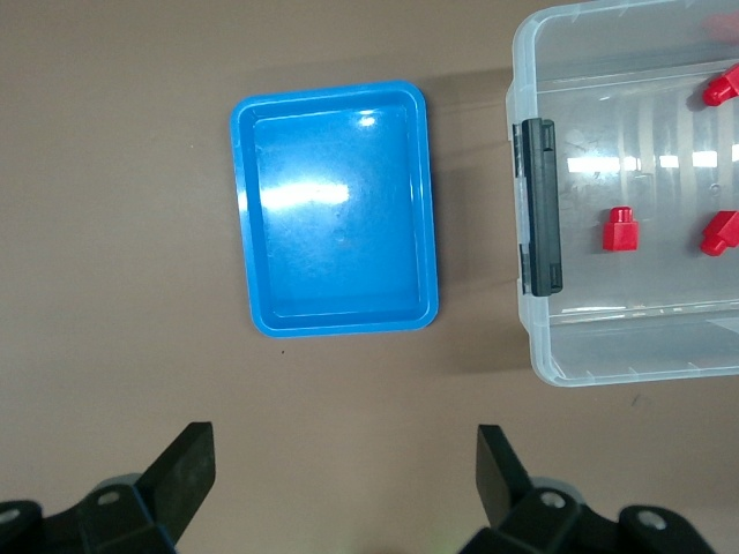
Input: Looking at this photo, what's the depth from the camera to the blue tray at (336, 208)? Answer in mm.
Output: It's about 633 millimetres away.
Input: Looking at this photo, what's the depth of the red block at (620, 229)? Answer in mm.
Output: It's about 575 millimetres away.
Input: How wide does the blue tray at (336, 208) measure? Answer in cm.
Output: 26.6 centimetres
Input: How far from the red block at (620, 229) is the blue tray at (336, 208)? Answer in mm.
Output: Straight line: 378 millimetres.
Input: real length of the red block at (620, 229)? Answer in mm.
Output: It's 59 millimetres long.
